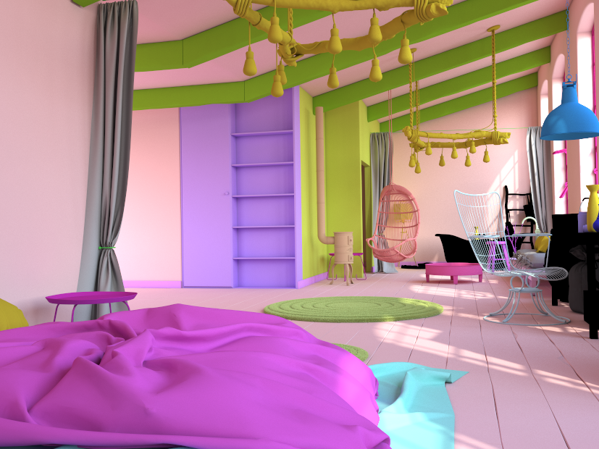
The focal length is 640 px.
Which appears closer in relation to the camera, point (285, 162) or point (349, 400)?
point (349, 400)

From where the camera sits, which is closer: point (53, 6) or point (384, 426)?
point (384, 426)

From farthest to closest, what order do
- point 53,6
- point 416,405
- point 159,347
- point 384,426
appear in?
point 53,6, point 416,405, point 384,426, point 159,347

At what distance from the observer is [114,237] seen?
5178 mm

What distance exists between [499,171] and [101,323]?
40.3 ft

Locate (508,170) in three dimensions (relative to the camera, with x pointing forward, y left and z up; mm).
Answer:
(13939, -4504, 1167)

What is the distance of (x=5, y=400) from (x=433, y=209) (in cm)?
1298

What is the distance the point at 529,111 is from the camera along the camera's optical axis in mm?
13832

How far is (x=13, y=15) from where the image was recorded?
4.26 m

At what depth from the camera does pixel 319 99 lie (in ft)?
34.9

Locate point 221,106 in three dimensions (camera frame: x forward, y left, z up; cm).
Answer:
(973, 118, 179)

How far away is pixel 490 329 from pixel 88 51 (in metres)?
4.04

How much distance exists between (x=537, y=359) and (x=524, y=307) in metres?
2.84

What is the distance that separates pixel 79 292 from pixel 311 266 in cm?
608

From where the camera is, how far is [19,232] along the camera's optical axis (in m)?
4.29

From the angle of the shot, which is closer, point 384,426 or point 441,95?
point 384,426

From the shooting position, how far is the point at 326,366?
2.75 m

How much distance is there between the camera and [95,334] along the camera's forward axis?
9.31 feet

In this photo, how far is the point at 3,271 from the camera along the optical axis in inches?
163

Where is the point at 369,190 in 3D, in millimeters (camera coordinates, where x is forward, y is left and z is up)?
(12758, -1392, 683)

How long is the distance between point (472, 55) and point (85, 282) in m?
7.37

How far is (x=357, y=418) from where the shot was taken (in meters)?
2.27

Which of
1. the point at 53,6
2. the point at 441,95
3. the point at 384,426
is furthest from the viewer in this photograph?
the point at 441,95
